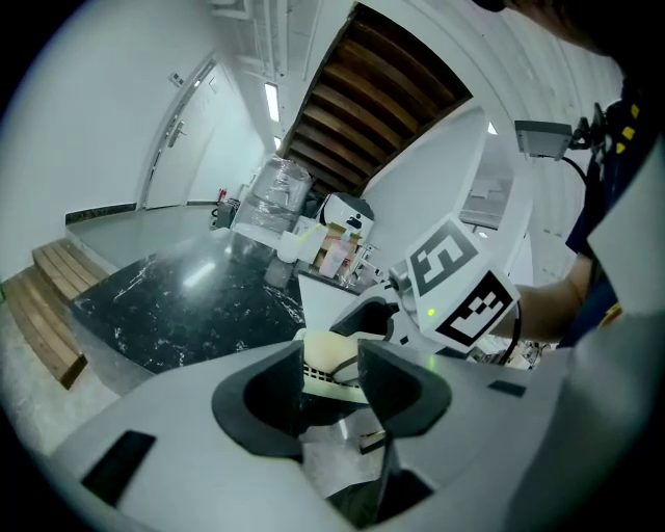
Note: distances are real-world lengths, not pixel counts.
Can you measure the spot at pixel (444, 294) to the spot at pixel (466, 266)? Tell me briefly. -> roughly 0.02 meters
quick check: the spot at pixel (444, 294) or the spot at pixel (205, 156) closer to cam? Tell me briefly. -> The spot at pixel (444, 294), it seems.
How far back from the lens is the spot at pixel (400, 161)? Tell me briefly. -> 1.77 meters from the camera.
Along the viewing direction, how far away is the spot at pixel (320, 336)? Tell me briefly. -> Close to 0.19 meters.
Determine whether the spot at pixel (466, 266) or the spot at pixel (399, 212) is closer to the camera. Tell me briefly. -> It's the spot at pixel (466, 266).
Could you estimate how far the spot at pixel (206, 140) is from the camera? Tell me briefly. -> 1.66 meters from the camera.
